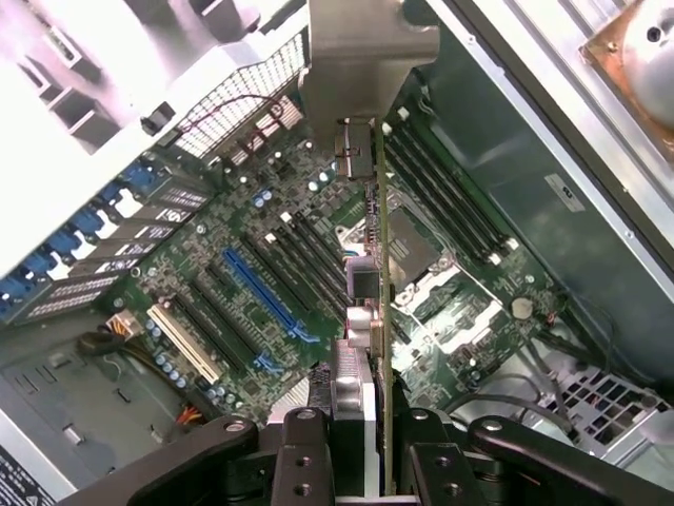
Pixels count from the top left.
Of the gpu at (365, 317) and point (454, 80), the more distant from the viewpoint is point (454, 80).
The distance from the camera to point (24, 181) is 38.2cm.
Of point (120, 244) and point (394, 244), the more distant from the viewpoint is point (394, 244).
